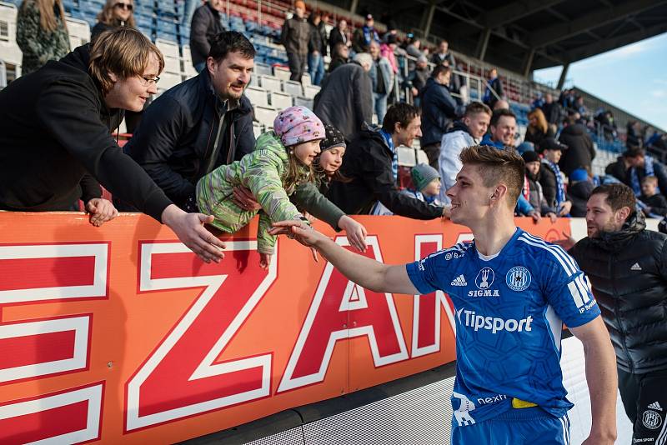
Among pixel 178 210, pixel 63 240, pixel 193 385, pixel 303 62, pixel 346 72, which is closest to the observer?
pixel 178 210

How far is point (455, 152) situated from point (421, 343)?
1894 millimetres

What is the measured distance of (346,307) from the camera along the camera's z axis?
303cm

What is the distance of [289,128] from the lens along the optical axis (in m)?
2.35

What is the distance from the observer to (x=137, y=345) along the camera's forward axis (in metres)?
2.09

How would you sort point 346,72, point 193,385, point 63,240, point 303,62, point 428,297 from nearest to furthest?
point 63,240 < point 193,385 < point 428,297 < point 346,72 < point 303,62

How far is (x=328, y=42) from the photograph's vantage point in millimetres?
12391

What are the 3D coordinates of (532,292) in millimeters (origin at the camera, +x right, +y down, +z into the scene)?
(706, 247, 1772)

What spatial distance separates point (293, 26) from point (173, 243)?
27.5 ft

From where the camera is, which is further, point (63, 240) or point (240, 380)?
point (240, 380)

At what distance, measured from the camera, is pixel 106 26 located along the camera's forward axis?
4348mm

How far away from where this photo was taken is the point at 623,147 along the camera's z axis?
26.1 metres

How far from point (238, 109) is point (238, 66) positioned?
0.25 meters

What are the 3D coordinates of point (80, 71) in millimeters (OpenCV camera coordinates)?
(-896, -536, 1770)

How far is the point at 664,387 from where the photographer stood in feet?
9.60

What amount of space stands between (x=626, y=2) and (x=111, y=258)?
3339 cm

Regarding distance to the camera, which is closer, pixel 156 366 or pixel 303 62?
pixel 156 366

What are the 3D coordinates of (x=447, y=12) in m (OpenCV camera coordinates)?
(5.97, -11.04, 26.19)

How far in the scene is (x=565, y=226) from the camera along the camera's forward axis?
18.2 ft

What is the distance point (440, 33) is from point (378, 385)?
28.8 metres

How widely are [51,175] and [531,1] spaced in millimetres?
30105

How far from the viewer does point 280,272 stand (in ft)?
8.77

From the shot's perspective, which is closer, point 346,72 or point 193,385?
point 193,385
